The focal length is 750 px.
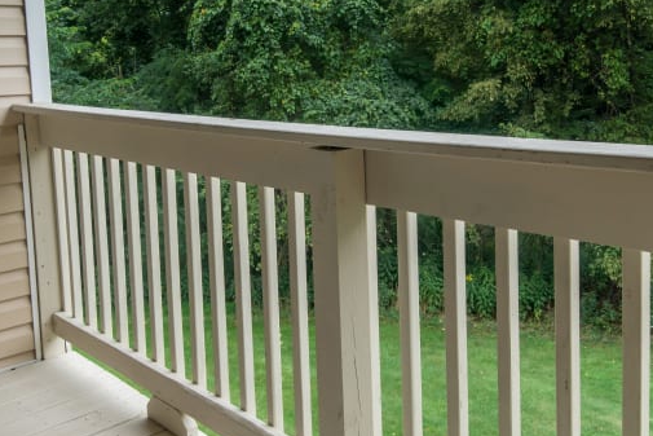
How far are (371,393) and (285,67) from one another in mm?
7864

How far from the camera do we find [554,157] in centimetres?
125

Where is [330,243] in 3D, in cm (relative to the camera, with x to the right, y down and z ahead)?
(1, 5, 167)

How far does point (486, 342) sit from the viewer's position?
7696mm

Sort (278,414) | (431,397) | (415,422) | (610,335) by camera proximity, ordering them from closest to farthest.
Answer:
1. (415,422)
2. (278,414)
3. (431,397)
4. (610,335)

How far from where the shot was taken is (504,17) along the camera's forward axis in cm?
935

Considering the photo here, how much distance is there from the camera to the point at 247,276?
2156mm

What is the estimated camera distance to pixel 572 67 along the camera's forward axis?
9.35 metres

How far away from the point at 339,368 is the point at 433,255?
7746 millimetres

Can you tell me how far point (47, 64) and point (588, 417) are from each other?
166 inches

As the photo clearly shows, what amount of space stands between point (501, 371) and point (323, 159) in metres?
0.56

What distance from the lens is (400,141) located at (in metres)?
1.51

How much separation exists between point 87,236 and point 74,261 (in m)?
0.27

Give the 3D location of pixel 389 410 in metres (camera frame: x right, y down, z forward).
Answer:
(0.42, 1.29, 5.27)

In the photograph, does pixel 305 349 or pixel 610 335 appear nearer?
pixel 305 349

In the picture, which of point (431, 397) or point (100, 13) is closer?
point (431, 397)

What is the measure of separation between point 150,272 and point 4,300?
999mm

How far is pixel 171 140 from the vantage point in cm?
220

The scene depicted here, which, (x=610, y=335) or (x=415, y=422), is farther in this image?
(x=610, y=335)

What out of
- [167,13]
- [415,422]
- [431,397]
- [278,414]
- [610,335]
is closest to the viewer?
[415,422]

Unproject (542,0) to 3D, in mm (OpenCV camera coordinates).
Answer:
(2695, -2715, 9221)

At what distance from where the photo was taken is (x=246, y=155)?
6.29ft

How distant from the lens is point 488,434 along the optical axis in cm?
504
